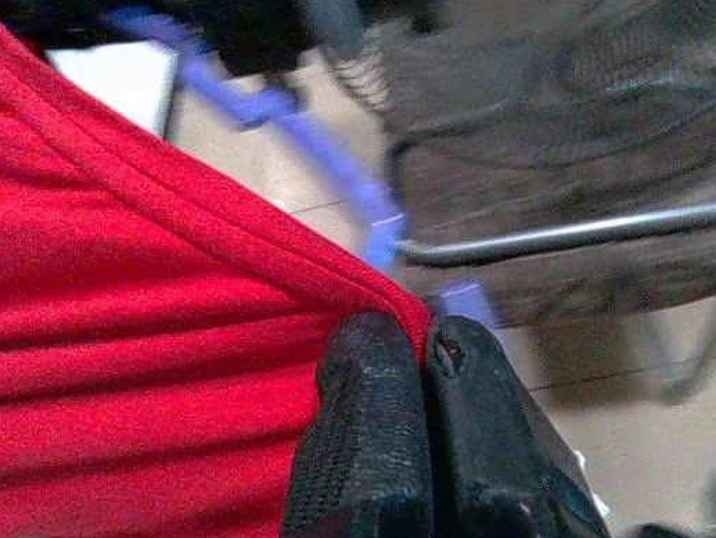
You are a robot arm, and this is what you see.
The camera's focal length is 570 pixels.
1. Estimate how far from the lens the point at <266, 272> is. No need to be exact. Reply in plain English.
I'd estimate 10 cm.
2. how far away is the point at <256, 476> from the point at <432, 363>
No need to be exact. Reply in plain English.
My estimate is 5 cm.
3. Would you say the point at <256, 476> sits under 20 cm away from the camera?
yes
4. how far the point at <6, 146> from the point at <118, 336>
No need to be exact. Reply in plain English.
I'd say 5 cm.
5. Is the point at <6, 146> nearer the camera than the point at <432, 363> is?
no
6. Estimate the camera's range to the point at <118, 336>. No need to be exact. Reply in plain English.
It's roughly 12 cm from the lens.
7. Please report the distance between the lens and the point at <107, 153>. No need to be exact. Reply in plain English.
11 cm, roughly.
